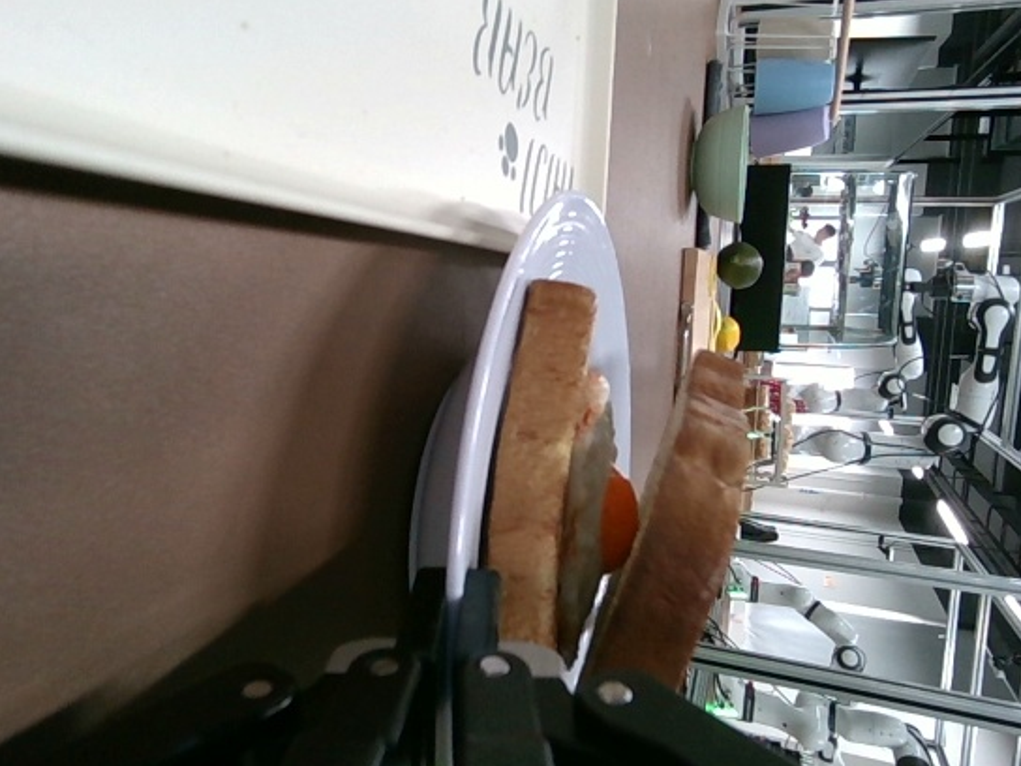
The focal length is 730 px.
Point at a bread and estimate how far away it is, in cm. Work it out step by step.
Location: (669, 586)
Opposite edges: (642, 511), (733, 543)
Apparent size = sqrt((733 - 642)^2 + (543 - 511)^2) = 96 px
Physical size: about 2.2 cm
Distance from the camera = focal length * physical size / apparent size = 730 * 2.2 / 96 = 16.7 cm
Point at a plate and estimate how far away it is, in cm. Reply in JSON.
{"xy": [563, 245], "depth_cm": 22.1}
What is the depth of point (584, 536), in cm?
20.2
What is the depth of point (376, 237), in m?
0.177
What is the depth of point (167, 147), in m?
0.113
